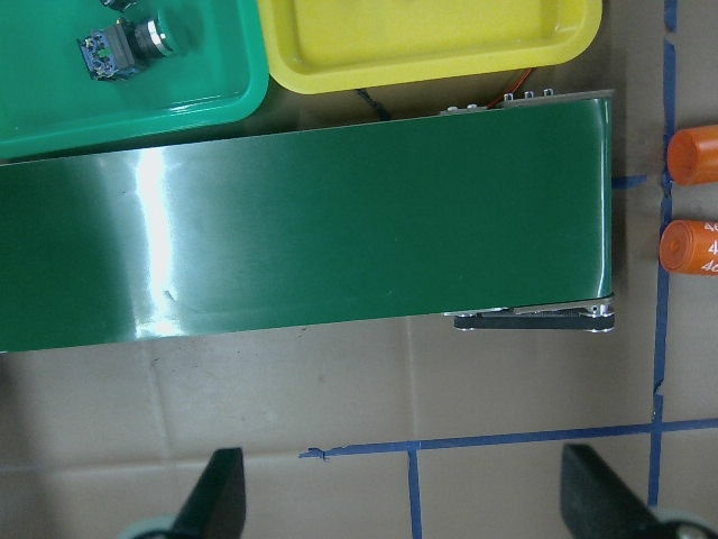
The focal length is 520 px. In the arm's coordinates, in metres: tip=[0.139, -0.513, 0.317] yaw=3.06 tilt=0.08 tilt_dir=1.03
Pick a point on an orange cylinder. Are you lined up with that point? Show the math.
Orange cylinder: pixel (693, 146)
Spot straight below the gripper: (389, 291)
Gap right in the image ≈ 0.245 m
Gap up in the image ≈ 0.109 m
Image right, in the arm's axes = (cos(yaw), sin(yaw)) = (cos(3.06), sin(3.06)) = (-0.997, 0.082)
Image up, in the arm's axes = (-sin(yaw), cos(yaw)) = (-0.082, -0.997)
Move = gap right × image right + gap up × image up = 0.245 × (-0.997, 0.082) + 0.109 × (-0.082, -0.997) = (-0.253, -0.089) m
Target = tip + move = (0.139, -0.513) + (-0.253, -0.089) = (-0.114, -0.602) m
Distance to move = √((-0.253)² + (-0.089)²) = 0.268 m
Lined up (within 0.02 m)? 0.268 ≥ 0.02, so no
